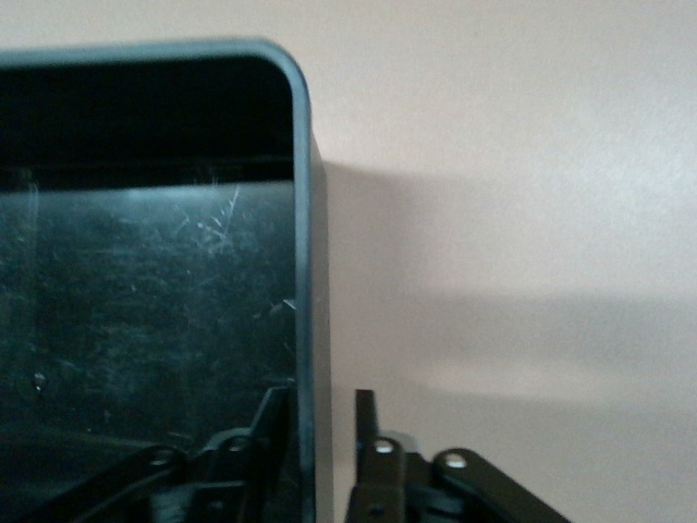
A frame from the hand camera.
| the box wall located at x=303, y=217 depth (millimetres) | 108 |
